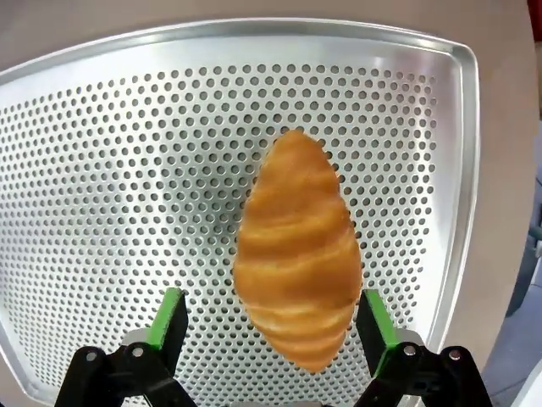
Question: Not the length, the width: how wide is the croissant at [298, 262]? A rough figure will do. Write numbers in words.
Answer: six centimetres

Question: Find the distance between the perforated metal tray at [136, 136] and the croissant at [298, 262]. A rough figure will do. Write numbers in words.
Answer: twelve centimetres

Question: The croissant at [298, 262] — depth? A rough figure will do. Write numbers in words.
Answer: fourteen centimetres

